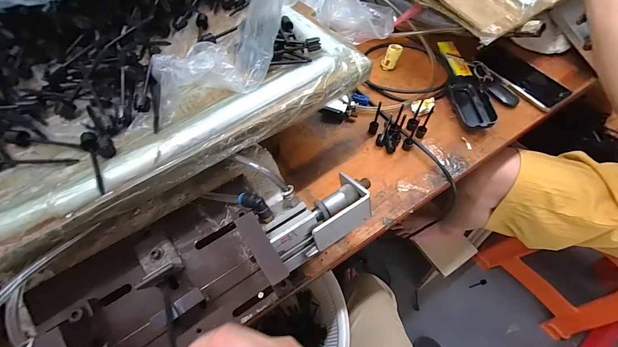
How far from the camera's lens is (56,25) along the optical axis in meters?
0.34

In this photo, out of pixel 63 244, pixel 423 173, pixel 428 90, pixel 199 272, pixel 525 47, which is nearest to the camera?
pixel 63 244

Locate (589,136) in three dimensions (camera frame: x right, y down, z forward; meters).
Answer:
(0.658, -0.088, 0.688)

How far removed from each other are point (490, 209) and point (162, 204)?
1.983ft

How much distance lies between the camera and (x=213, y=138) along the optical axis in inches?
11.22

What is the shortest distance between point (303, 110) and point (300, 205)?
10.5 centimetres

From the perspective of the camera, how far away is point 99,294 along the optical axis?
30.2 cm

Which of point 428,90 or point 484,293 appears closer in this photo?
point 428,90

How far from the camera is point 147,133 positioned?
0.964 ft

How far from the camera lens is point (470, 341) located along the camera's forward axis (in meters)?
0.97

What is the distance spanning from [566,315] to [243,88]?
3.688 feet

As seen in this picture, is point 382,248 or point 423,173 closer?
point 423,173

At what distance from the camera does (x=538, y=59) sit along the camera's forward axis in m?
0.57

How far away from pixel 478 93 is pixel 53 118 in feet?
1.93

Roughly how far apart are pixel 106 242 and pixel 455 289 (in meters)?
1.06

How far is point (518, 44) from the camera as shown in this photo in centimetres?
58.9

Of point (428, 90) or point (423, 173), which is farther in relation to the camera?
point (428, 90)

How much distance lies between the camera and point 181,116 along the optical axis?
1.009 feet

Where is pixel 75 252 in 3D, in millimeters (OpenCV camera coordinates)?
(-251, 85, 317)

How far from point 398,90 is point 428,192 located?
0.676ft

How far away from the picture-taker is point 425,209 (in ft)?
2.96

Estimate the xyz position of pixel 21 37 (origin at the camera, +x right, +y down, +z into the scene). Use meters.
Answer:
(-0.345, -0.164, 0.352)

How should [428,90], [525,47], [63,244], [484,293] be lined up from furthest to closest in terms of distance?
[484,293] > [525,47] > [428,90] > [63,244]
